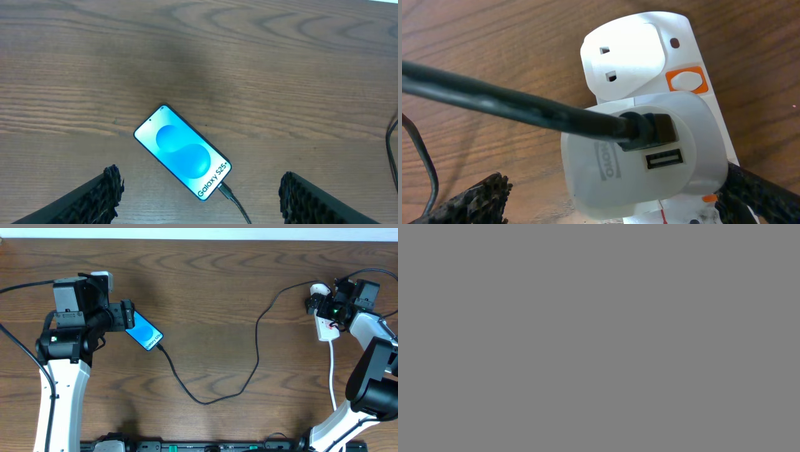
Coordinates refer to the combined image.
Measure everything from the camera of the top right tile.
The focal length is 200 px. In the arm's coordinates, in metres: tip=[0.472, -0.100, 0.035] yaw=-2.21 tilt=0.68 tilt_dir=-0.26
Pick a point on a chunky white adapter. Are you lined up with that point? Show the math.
Chunky white adapter: pixel (639, 155)
Spot straight below the gripper: (598, 185)
Gap right in the image ≈ 0.021 m
Gap up in the image ≈ 0.014 m
Image right, in the arm's axes = (cos(yaw), sin(yaw)) = (cos(-2.21), sin(-2.21)) = (-0.597, -0.803)
Image up, in the arm's axes = (-sin(yaw), cos(yaw)) = (0.803, -0.597)
Move = gap right · image right + gap up · image up = 0.021 · (-0.597, -0.803) + 0.014 · (0.803, -0.597) = (-0.001, -0.025) m
Target = tip + move = (0.472, -0.100) + (-0.001, -0.025) = (0.471, -0.125) m
Length of the move = √((-0.001)² + (-0.025)²) = 0.025 m
Lined up (within 0.02 m)? 0.025 ≥ 0.02, so no
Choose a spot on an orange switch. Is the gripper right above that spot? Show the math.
Orange switch: pixel (687, 81)
Spot straight below the gripper: (598, 185)
Gap right in the image ≈ 0.045 m
Gap up in the image ≈ 0.053 m
Image right, in the arm's axes = (cos(yaw), sin(yaw)) = (cos(-2.21), sin(-2.21)) = (-0.597, -0.803)
Image up, in the arm's axes = (-sin(yaw), cos(yaw)) = (0.803, -0.597)
Move = gap right · image right + gap up · image up = 0.045 · (-0.597, -0.803) + 0.053 · (0.803, -0.597) = (0.016, -0.068) m
Target = tip + move = (0.472, -0.100) + (0.016, -0.068) = (0.488, -0.168) m
Length of the move = √(0.016² + (-0.068)²) = 0.070 m
Lined up (within 0.02 m)? 0.070 ≥ 0.02, so no
